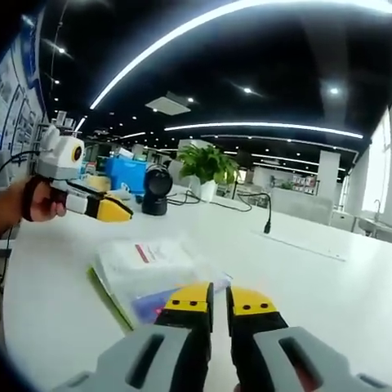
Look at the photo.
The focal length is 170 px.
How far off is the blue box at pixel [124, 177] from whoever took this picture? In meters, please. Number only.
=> 0.702
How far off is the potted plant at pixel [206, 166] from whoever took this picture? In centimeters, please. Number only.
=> 90.9
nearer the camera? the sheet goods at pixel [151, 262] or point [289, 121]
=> sheet goods at pixel [151, 262]
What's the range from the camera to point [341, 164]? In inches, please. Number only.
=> 161.0
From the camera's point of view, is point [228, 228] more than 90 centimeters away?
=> No.
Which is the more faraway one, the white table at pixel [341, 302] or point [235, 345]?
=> white table at pixel [341, 302]
